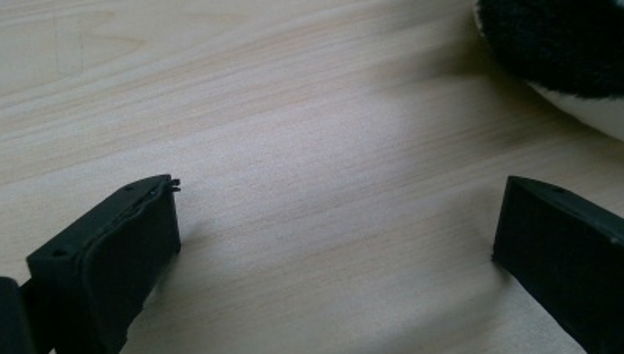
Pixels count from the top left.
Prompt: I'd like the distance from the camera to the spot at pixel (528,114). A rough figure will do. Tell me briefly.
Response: The z-distance from the camera to the spot at pixel (528,114) is 12 cm.

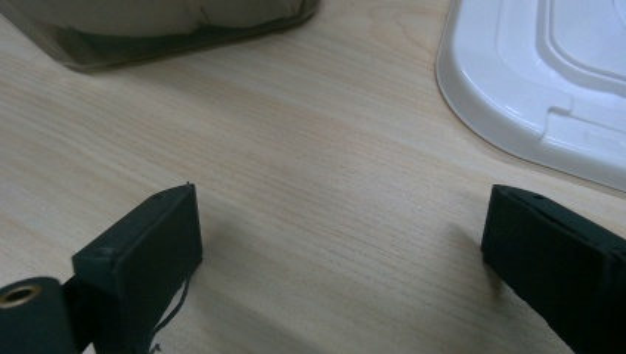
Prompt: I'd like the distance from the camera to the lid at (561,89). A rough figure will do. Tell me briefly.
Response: The z-distance from the camera to the lid at (561,89) is 12 cm.

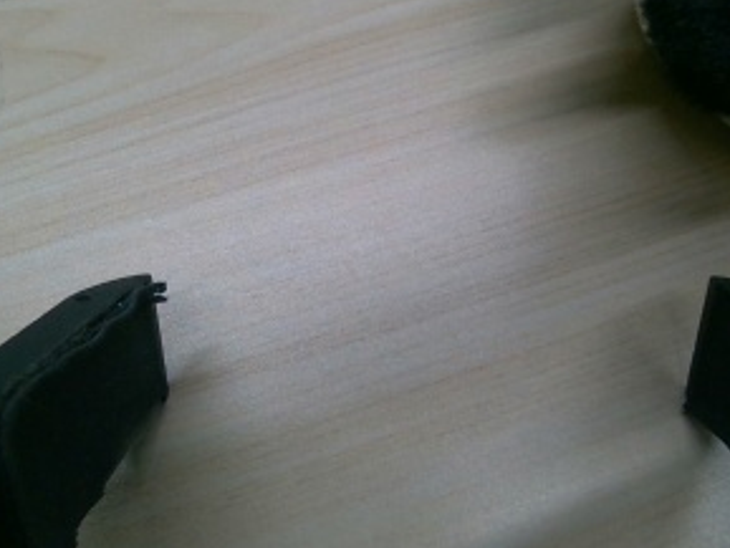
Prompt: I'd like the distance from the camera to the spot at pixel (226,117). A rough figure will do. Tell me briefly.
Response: The z-distance from the camera to the spot at pixel (226,117) is 13 cm.

